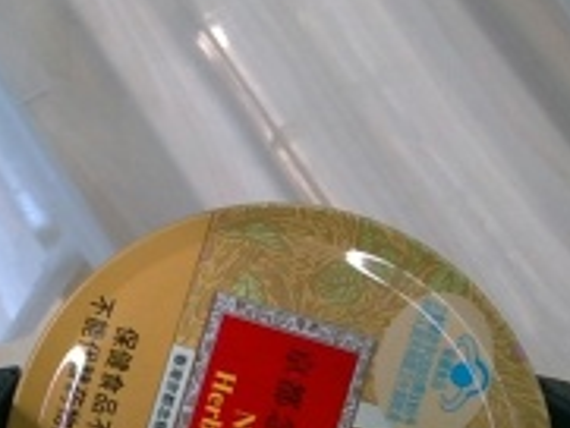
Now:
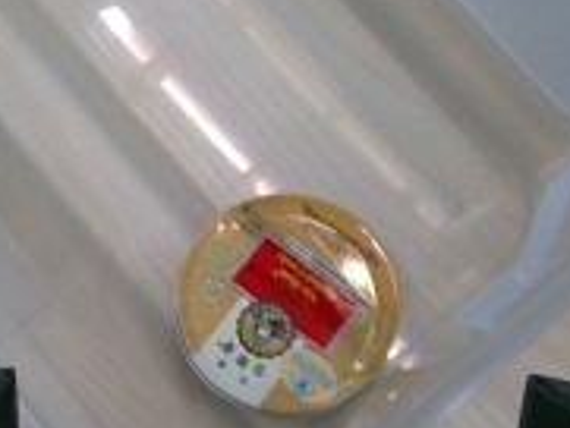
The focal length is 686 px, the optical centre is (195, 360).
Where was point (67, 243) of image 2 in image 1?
hidden
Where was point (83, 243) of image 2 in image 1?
hidden
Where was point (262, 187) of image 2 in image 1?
hidden
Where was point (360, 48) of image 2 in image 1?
[547, 145]
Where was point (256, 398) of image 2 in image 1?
out of view
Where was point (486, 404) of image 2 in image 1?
out of view
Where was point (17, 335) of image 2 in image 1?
hidden
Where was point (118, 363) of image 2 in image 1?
out of view
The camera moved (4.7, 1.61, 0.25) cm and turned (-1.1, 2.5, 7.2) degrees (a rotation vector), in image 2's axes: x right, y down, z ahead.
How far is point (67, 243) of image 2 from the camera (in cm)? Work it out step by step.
In image 1: hidden, so can't triangulate
Estimated depth ≈ 24.1 cm
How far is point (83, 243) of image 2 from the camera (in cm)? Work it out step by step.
In image 1: hidden, so can't triangulate
Estimated depth ≈ 24.2 cm
